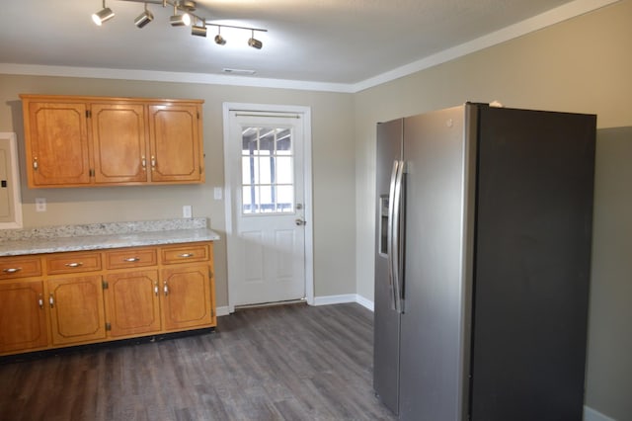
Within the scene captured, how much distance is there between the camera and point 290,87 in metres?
4.62

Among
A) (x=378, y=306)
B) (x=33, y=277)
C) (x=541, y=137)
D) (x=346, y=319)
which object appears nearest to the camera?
(x=541, y=137)

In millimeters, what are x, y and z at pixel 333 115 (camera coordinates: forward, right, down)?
(4820, 190, -1046)

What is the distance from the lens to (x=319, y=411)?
2730mm

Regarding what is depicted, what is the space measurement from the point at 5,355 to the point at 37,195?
4.41 ft

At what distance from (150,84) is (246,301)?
238cm

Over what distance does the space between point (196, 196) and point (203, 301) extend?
1.07 meters

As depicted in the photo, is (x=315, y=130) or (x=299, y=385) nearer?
(x=299, y=385)

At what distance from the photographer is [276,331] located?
408 cm

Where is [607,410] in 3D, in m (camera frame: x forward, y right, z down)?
(2.42, 1.61, 1.10)

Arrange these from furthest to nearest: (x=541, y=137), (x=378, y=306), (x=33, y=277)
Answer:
(x=33, y=277)
(x=378, y=306)
(x=541, y=137)

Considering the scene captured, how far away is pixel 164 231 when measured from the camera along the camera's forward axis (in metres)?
4.21

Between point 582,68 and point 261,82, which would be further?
point 261,82

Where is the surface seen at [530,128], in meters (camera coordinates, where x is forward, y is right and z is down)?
(2.12, 1.04, -0.39)

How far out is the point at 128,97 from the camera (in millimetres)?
4008

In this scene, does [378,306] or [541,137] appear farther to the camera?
[378,306]

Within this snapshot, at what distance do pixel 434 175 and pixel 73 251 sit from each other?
2.87 metres

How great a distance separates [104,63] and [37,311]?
6.95 feet

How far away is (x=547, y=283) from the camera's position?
7.36 ft

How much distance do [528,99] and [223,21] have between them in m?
1.99

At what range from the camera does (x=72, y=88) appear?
3920mm

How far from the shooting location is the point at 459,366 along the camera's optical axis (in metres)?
2.09

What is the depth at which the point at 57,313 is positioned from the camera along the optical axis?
3.49 meters
